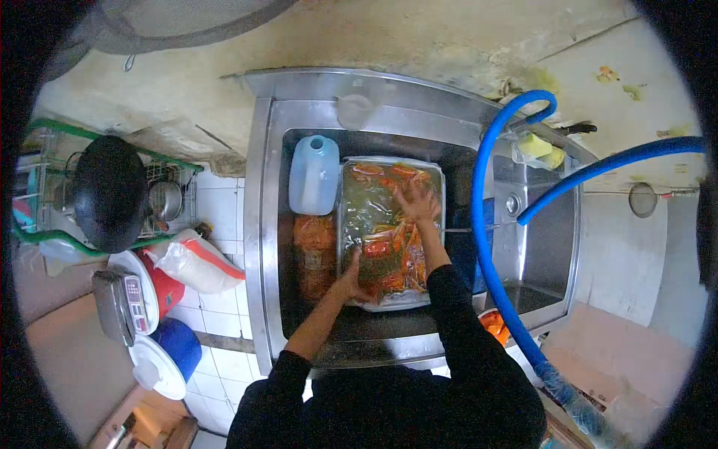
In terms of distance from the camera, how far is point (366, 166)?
65.5 cm

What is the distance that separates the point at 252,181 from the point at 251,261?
17.3 centimetres

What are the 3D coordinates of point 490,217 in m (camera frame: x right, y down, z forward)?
(0.342, -0.040, 0.549)

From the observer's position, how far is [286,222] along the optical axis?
728mm

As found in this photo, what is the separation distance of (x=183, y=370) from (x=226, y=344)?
1.454ft

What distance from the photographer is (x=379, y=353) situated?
0.536 metres

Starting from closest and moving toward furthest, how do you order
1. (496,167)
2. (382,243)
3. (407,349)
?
(407,349) < (382,243) < (496,167)

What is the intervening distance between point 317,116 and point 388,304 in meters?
0.560

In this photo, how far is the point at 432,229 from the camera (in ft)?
1.729

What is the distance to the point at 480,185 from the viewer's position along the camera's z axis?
0.266 metres

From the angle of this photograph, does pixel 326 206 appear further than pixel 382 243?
No

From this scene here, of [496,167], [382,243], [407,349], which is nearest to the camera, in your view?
[407,349]

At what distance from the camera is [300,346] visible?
0.383 m

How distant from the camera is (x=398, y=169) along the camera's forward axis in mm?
673

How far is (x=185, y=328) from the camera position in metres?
1.127

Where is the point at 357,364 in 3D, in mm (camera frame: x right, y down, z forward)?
(-16, 342, 527)

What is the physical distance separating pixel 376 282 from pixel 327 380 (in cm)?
32.0

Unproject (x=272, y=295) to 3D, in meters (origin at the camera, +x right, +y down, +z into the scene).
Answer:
(-0.206, 0.143, 0.479)

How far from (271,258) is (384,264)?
333 mm

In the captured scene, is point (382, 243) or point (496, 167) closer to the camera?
point (382, 243)

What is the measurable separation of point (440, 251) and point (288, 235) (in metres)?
0.478

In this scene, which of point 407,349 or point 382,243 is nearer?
point 407,349

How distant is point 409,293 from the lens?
0.692 metres
